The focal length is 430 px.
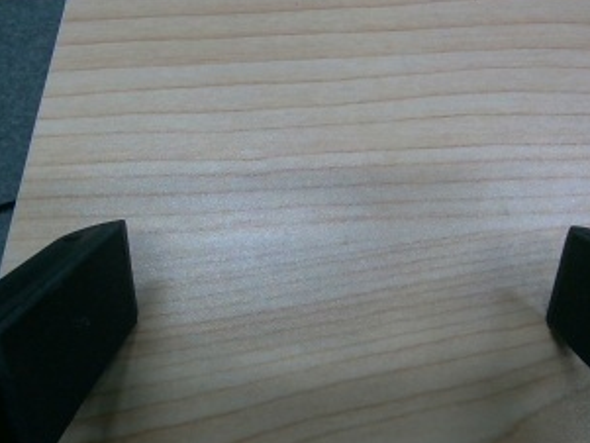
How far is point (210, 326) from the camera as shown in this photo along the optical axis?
12.4cm

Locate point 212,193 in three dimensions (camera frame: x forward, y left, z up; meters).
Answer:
(0.140, 0.027, 0.009)

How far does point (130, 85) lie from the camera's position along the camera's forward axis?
0.515 ft

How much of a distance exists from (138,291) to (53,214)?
0.130 feet

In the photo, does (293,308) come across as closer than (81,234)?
No

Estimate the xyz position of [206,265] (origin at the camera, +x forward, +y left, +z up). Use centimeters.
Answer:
(13.1, 2.7, -1.4)

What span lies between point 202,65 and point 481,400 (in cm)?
14.5

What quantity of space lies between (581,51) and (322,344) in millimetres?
153

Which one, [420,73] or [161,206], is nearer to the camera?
[161,206]

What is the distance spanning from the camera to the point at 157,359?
12.0cm

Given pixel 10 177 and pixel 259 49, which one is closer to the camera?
pixel 259 49

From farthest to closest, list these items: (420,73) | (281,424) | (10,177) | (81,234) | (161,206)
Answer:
(10,177) → (420,73) → (161,206) → (281,424) → (81,234)

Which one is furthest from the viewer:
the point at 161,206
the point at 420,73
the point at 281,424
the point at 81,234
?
the point at 420,73

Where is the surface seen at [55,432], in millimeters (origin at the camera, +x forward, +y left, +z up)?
(70, 39, -35)

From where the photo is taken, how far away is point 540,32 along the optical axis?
0.170 m

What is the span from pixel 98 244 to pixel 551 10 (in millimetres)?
195

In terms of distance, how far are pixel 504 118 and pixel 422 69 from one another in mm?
35

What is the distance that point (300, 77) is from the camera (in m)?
0.159

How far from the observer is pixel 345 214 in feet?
0.450

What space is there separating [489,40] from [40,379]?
0.599ft

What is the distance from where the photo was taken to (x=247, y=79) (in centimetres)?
15.8

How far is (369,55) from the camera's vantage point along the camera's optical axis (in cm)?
16.3

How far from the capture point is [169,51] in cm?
16.3
